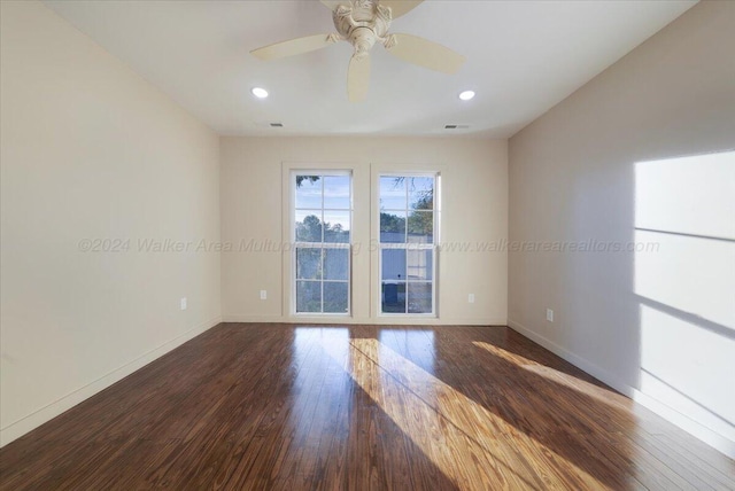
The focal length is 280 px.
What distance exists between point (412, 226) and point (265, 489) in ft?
10.3

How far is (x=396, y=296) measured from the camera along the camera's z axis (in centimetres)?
388

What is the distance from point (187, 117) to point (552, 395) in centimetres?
430

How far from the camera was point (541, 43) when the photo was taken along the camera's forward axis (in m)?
1.92

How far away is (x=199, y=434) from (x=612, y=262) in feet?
10.3

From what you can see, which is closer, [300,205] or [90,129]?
[90,129]

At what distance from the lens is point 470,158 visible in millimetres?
3738

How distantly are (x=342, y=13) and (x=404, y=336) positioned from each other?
9.80 ft

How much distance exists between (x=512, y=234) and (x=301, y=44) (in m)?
3.21

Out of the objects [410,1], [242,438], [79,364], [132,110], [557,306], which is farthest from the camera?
[557,306]

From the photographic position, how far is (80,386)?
1935mm

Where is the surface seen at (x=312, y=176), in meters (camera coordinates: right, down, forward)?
(-0.75, -0.96, 3.86)

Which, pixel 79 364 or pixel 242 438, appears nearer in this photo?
pixel 242 438

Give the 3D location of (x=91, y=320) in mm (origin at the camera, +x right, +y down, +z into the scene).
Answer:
(-1988, 542, 2012)

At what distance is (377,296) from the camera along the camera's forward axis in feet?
12.4

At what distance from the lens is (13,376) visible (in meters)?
1.55

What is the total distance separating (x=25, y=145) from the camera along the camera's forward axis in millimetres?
1611

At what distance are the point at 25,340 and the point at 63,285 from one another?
361 millimetres

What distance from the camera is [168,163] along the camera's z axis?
279 centimetres

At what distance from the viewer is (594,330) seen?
237cm

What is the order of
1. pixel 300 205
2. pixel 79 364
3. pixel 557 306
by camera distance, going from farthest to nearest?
pixel 300 205
pixel 557 306
pixel 79 364

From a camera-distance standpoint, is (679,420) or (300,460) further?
(679,420)

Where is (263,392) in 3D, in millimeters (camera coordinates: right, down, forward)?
(-770, 1093, 2070)
